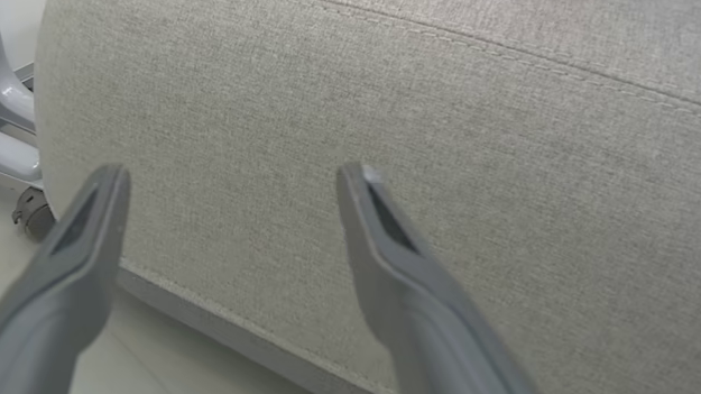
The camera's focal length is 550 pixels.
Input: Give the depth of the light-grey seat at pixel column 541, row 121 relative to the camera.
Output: 0.244 metres
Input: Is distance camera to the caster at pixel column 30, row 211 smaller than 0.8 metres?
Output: yes
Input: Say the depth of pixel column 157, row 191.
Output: 0.324 metres
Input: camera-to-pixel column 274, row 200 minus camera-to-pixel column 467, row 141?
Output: 0.044 metres
